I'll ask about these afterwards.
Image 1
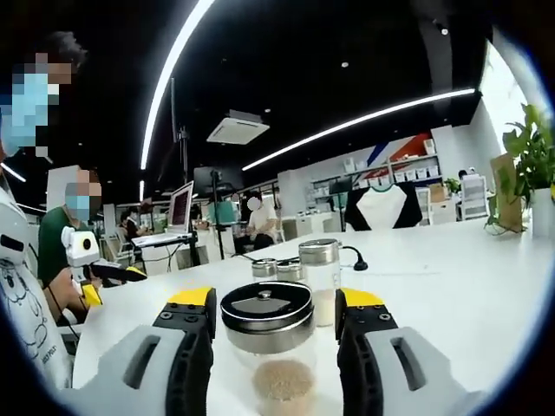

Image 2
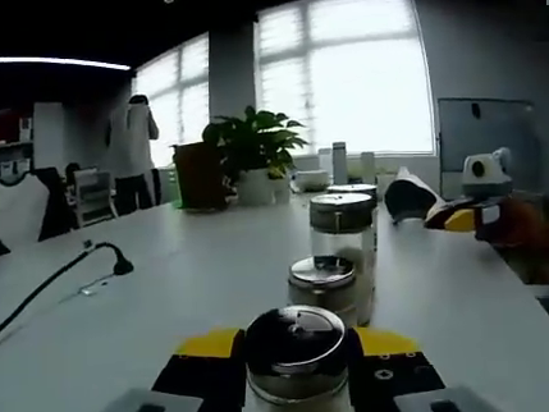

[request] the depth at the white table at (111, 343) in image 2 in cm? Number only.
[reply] 21
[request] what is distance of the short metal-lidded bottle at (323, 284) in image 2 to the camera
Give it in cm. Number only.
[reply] 15
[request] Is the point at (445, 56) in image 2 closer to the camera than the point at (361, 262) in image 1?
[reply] no
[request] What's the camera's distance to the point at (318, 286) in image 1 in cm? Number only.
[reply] 22
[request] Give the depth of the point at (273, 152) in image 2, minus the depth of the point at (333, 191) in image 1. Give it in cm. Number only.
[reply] -306
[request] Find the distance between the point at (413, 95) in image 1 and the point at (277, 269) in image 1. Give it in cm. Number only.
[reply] 434
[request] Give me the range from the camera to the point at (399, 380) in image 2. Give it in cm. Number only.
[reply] 6
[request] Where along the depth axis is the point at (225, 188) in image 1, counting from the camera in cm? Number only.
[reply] 217
